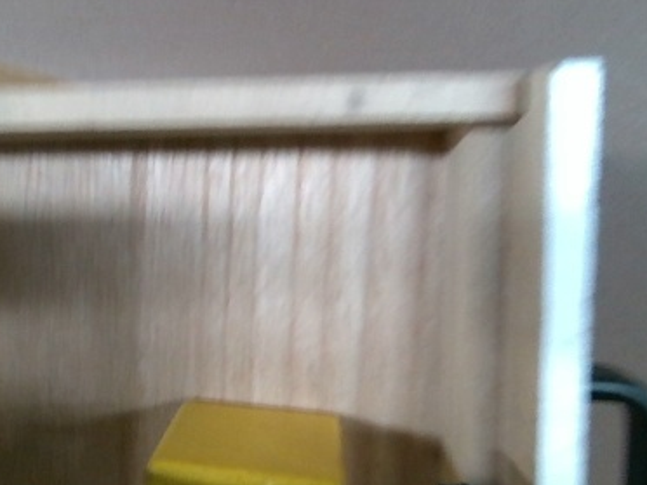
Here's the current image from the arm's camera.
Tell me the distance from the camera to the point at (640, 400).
17.1 cm
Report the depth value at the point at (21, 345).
19.7 cm
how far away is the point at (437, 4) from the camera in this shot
31.0 cm
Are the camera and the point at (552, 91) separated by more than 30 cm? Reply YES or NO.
NO
